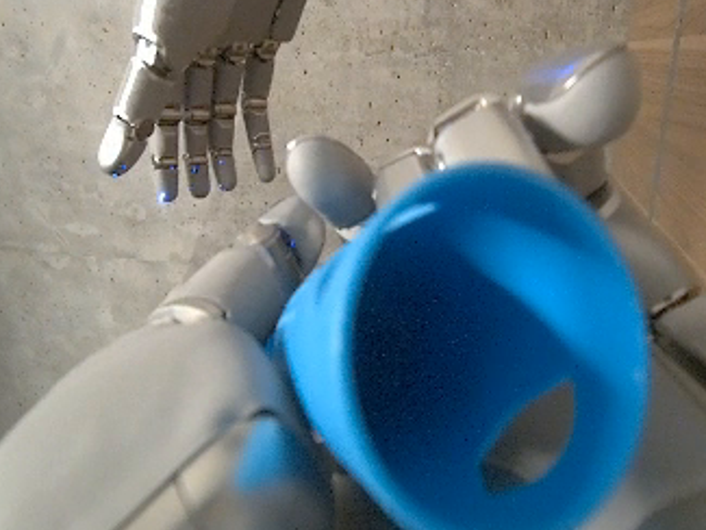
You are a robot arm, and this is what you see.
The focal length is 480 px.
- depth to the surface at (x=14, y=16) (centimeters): 92.1
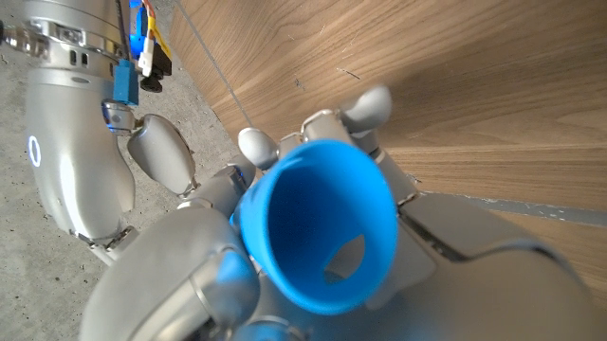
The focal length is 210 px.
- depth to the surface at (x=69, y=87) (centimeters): 13.6
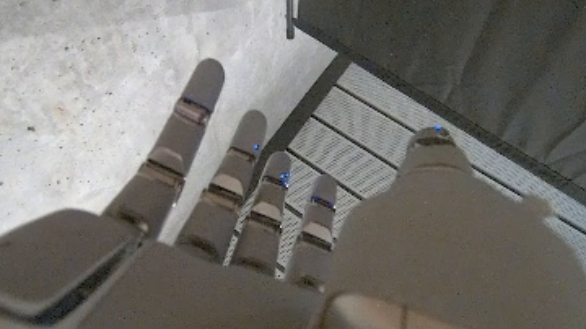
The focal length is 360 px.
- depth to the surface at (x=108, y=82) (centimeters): 60.0
